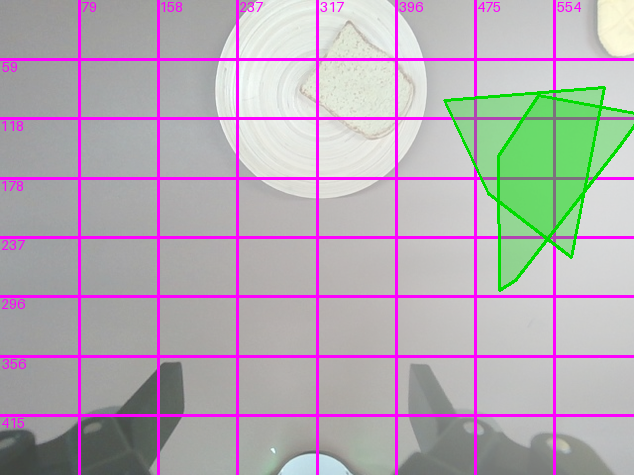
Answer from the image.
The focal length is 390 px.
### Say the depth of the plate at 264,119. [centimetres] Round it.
About 58 centimeters

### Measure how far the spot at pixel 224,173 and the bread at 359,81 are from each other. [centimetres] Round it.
About 25 centimeters

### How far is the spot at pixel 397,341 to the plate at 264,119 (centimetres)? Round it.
About 42 centimeters

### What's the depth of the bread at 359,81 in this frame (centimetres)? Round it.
About 55 centimeters

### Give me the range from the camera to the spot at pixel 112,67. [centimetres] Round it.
About 58 centimeters

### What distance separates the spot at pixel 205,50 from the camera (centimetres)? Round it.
About 58 centimeters

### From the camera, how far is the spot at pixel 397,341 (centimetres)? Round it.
About 66 centimeters

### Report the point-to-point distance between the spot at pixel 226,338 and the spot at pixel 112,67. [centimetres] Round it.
About 47 centimeters

